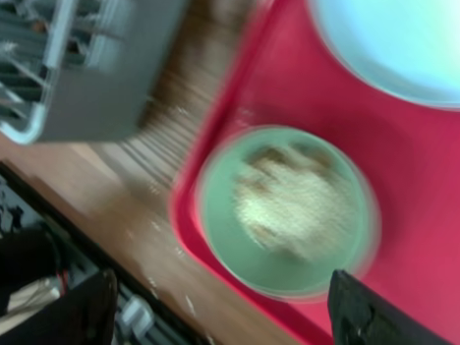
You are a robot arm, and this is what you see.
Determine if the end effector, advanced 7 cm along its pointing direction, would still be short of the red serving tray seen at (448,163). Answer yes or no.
Yes
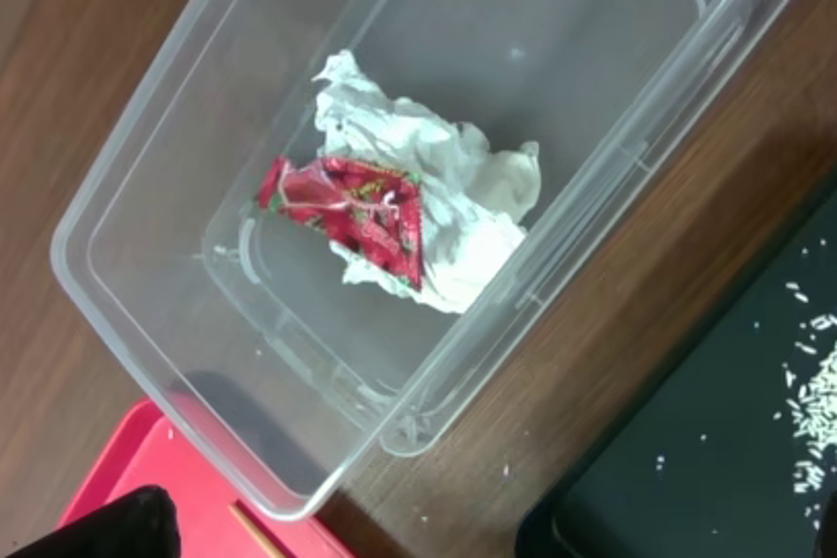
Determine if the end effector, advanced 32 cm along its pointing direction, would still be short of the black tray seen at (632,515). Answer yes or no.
No
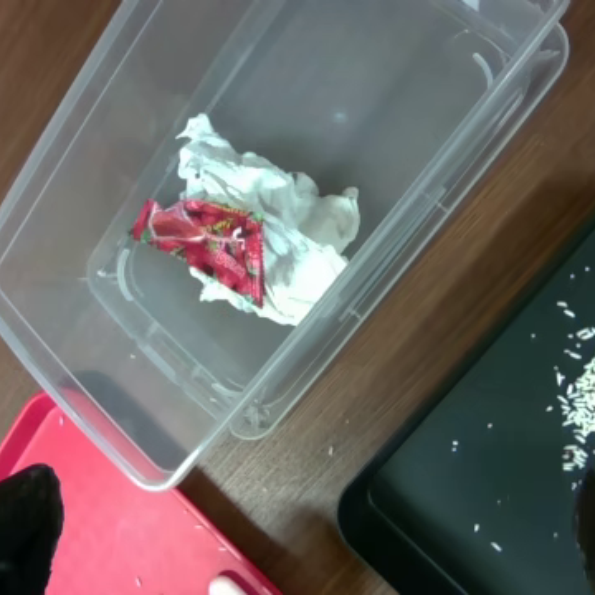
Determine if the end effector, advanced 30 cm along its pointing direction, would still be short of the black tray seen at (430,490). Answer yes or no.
No
